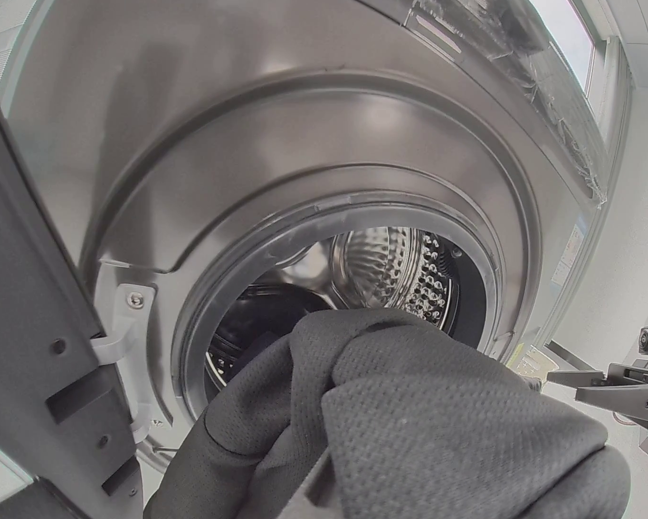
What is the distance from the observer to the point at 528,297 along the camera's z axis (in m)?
0.225

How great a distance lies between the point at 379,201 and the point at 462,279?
16.1cm

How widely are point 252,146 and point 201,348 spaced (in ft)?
0.394

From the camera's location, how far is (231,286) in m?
0.137

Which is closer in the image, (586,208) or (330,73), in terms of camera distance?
(330,73)

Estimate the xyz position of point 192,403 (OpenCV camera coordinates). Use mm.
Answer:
(-100, 100, 156)

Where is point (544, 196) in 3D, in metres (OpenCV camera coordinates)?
(0.204, -0.066, 0.174)

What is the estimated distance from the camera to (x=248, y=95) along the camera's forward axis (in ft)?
0.357

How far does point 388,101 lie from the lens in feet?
0.413

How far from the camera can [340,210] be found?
140 mm

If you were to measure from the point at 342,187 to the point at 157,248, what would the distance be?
10.5 cm

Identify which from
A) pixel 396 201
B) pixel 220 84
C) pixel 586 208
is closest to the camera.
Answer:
pixel 220 84

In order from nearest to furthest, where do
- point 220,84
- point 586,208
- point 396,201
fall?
1. point 220,84
2. point 396,201
3. point 586,208

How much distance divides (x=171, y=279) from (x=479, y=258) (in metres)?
0.226

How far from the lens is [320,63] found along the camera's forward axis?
0.355 feet

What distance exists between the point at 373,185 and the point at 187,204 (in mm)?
104

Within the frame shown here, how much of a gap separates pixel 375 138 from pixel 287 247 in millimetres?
80

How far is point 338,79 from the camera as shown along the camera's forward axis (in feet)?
0.374

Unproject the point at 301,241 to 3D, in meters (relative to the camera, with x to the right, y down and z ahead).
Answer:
(-0.012, -0.010, 0.139)

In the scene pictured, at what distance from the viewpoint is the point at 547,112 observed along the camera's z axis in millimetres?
135

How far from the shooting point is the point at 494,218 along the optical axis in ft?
0.579

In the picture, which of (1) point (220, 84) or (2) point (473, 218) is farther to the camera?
(2) point (473, 218)

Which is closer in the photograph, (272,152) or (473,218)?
(272,152)
